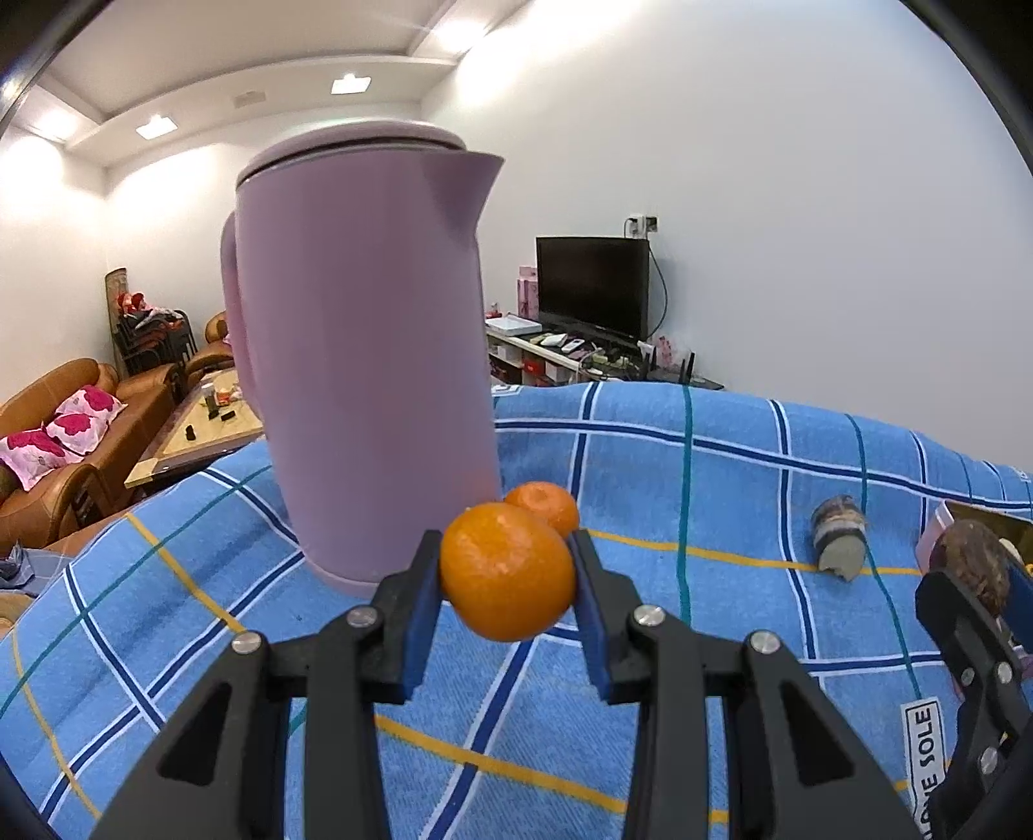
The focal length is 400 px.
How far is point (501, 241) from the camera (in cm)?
258.3
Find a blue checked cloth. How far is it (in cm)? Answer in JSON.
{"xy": [787, 453], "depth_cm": 23.4}
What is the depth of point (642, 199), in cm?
145.0
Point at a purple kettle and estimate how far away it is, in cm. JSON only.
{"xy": [353, 263], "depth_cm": 13.0}
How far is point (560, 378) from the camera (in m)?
1.827
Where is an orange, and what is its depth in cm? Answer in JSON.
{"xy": [507, 570], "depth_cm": 9.2}
